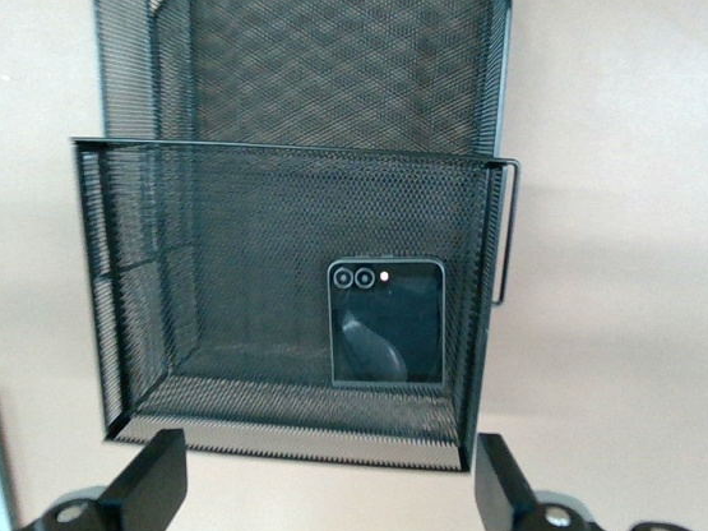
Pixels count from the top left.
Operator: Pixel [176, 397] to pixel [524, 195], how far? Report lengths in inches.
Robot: The distance of pixel [176, 397] from pixel [524, 195] is about 12.8 inches.
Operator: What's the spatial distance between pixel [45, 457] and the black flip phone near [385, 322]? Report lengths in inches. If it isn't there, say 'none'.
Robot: Pixel [45, 457] and the black flip phone near [385, 322] sit about 17.7 inches from each other.
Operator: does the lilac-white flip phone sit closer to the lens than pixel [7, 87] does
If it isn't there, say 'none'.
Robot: none
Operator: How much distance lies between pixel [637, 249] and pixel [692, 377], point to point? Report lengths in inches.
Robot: The 3D distance between pixel [637, 249] and pixel [692, 377] comes to 5.3 inches.
